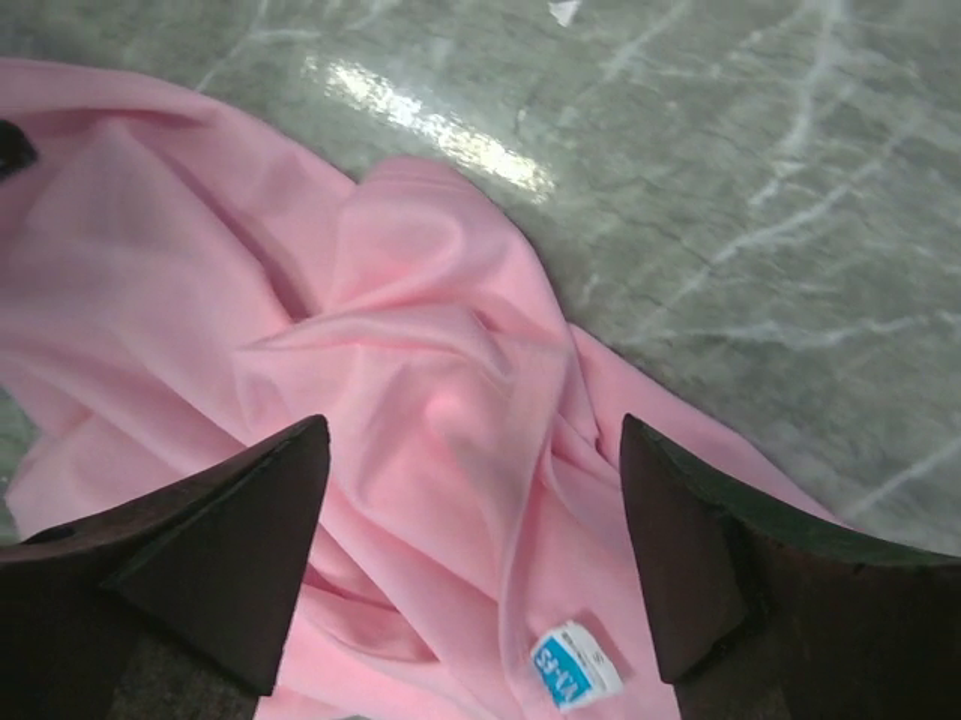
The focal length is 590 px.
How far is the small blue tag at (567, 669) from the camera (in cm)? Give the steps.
Physical span ≈ 2.2 cm
Edges: (544, 683), (601, 651)
Span in pixels = sqrt((601 - 544)^2 + (683 - 651)^2) = 65 px
Depth = focal length * physical span / span in pixels = 590 * 2.2 / 65 = 20.0 cm
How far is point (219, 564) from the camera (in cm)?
9.1
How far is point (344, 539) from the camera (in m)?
0.211
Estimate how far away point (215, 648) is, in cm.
9.0
